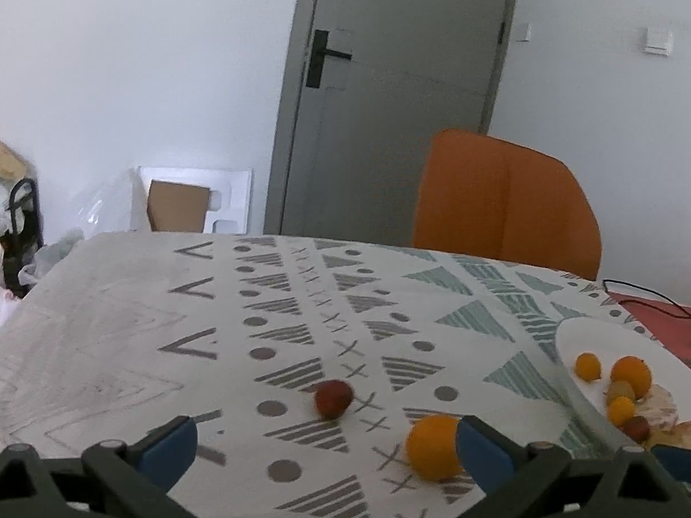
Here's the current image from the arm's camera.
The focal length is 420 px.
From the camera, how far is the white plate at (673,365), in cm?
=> around 32.7 centimeters
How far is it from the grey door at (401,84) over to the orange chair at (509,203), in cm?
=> around 96.7 centimeters
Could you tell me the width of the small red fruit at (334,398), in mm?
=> around 25 millimeters
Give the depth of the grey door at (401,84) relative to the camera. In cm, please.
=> around 147.1 centimeters
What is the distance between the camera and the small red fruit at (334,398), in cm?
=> around 25.2 centimeters
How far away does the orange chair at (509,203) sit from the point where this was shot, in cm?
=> around 80.3 centimeters
